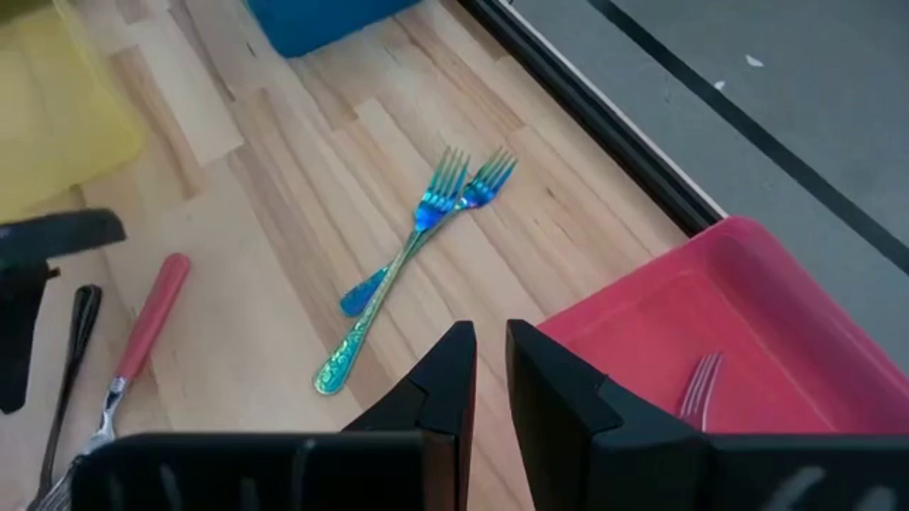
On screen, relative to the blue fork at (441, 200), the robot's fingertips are lower.
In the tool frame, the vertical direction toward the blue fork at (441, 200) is down.
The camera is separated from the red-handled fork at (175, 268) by 34.8 cm.
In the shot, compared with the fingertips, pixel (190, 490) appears lower.
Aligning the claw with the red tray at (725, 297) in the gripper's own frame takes 18.8 cm to the right and 8.8 cm down.
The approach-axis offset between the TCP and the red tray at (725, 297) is 20.6 cm.
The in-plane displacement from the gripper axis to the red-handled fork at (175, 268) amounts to 22.0 cm to the left and 7.4 cm down.
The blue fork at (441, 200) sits 36.8 cm from the camera.
